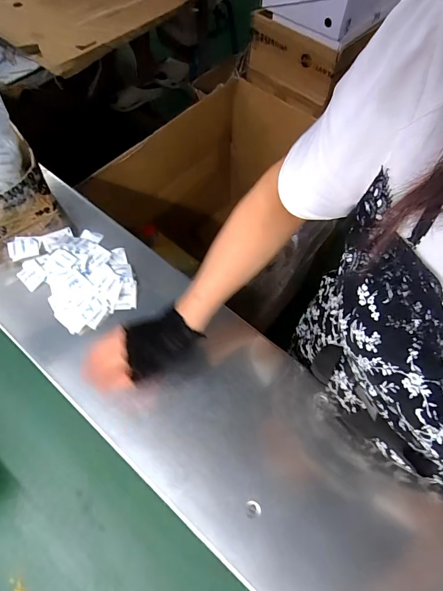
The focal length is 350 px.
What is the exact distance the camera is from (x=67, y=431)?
511mm

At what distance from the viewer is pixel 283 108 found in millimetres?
945

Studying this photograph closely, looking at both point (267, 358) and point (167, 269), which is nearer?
point (167, 269)

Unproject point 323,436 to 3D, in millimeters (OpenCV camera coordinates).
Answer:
(161, 216, 563)

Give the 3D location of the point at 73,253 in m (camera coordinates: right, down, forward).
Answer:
(-0.236, -0.071, 0.581)

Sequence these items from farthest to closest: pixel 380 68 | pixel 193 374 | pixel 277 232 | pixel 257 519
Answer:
1. pixel 193 374
2. pixel 257 519
3. pixel 277 232
4. pixel 380 68

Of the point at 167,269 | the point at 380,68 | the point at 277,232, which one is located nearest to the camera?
the point at 380,68

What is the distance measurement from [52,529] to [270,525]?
264mm

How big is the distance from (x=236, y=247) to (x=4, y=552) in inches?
17.93

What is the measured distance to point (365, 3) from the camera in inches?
28.37

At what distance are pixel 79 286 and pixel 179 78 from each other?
4.487 ft

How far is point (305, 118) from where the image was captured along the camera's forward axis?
37.21 inches

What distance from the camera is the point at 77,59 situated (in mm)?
818

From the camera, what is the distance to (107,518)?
47.4cm

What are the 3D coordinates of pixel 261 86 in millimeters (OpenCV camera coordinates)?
(115, -592, 936)

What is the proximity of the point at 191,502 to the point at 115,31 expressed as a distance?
3.356ft

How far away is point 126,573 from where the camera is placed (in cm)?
45.2

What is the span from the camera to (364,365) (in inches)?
10.35

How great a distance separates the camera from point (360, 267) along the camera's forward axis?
0.24 m

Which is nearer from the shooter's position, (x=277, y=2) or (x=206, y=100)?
(x=277, y=2)

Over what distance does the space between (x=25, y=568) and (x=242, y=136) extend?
112.4 centimetres

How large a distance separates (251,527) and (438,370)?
0.33 meters

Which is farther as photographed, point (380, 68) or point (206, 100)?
point (206, 100)
